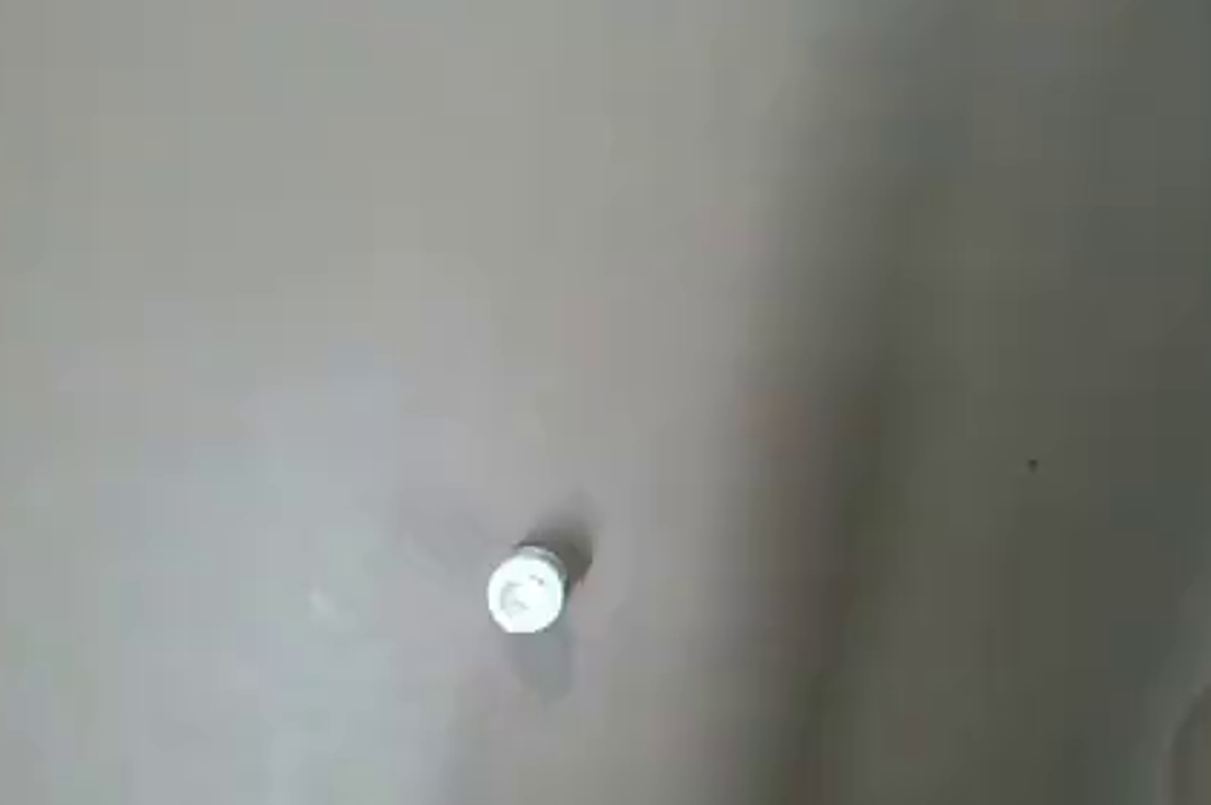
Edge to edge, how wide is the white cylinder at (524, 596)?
3 centimetres
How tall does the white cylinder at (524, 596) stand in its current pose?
5 centimetres
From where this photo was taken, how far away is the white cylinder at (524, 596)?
49 centimetres
